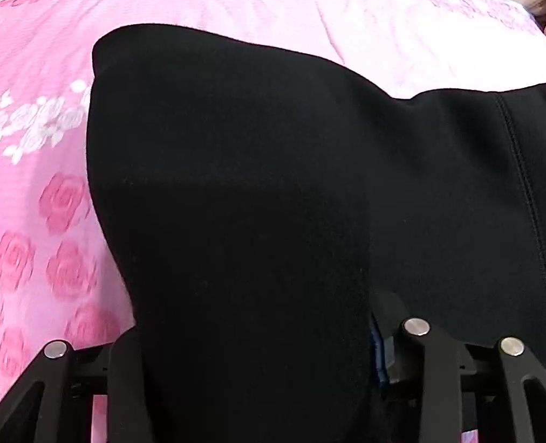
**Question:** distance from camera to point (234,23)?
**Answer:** 27.7 centimetres

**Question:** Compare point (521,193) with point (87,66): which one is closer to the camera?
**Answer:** Point (521,193)

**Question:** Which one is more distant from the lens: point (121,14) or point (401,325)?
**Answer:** Point (121,14)

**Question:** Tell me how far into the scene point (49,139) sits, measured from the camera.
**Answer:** 19.2 centimetres

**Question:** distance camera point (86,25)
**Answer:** 25.3 centimetres

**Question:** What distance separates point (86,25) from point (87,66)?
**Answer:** 7.6 centimetres

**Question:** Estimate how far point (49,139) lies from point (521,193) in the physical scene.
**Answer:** 33.3 centimetres

